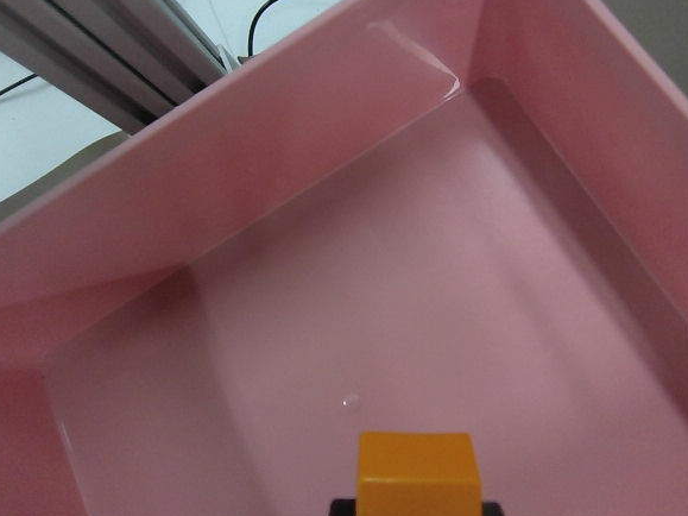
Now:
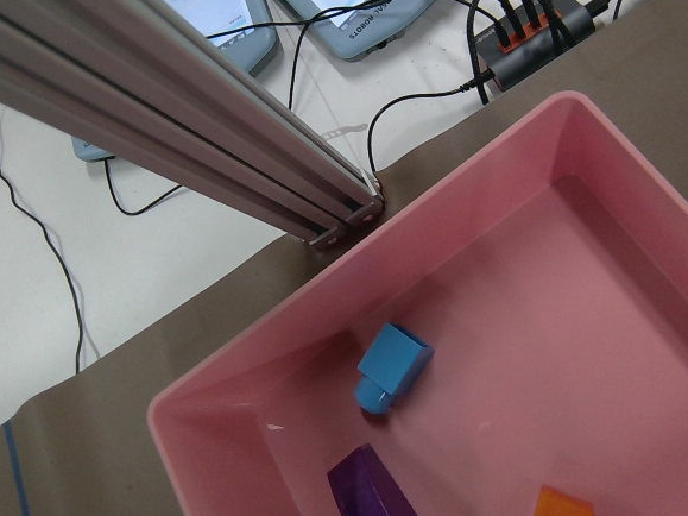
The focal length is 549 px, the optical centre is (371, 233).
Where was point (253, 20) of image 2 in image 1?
out of view
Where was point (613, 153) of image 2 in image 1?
[558, 8]
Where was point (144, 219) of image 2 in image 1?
out of view
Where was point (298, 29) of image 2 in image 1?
out of view
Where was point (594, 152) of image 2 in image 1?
[530, 21]
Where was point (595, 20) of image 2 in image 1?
out of view
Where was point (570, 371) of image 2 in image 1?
[471, 331]
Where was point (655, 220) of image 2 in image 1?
[604, 116]
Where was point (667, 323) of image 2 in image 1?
[600, 274]
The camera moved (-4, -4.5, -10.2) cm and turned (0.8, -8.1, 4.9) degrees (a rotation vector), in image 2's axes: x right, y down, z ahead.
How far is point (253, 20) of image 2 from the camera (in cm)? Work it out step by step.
In image 1: out of view, so can't triangulate
Estimated depth: about 62.3 cm
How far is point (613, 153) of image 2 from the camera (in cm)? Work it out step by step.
In image 1: (558, 8)
Lens distortion: small
Corrected for the turn = (558, 8) rotated by (-0.8, 8.1, -4.9) degrees = (627, -15)
Disparity in y = -15 - 153 = -168 px
Pixels from centre = -15 - 233 = -248 px
Depth = (focal length * move down - pixels from centre * move ahead) / disparity = (549 * (-4.5) - (-248) * (-10.2)) / (-168) = (-2470.5 - 2529.6) / (-168) = -5000.1 / (-168) = 29.8 cm
